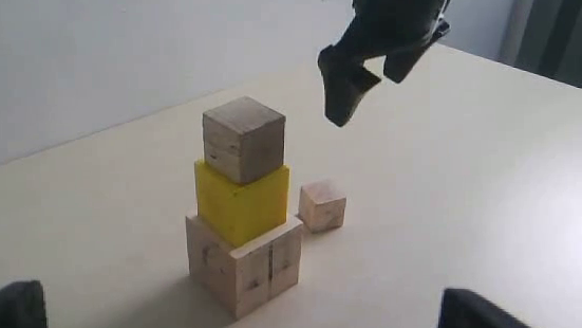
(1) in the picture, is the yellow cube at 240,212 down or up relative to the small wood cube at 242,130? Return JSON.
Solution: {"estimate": "down"}
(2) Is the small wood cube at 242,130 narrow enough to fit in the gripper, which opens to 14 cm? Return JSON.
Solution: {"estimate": true}
